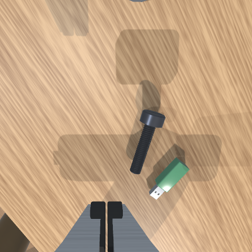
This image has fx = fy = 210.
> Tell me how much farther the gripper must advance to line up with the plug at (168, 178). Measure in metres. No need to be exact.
0.06
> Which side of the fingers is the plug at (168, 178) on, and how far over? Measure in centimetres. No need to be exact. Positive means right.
5
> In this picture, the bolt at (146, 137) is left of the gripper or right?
right
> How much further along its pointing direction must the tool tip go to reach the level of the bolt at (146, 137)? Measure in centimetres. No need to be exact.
6
